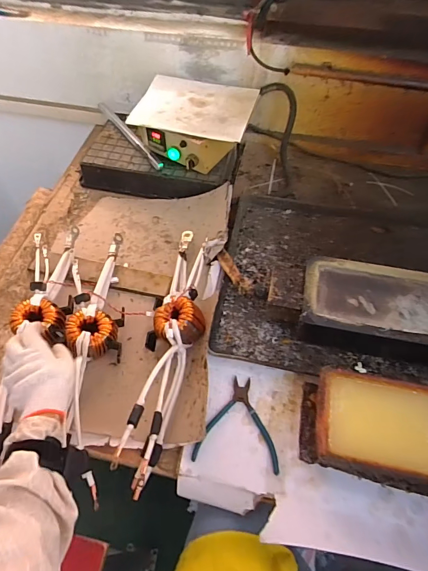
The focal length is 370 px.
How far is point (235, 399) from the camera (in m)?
0.566
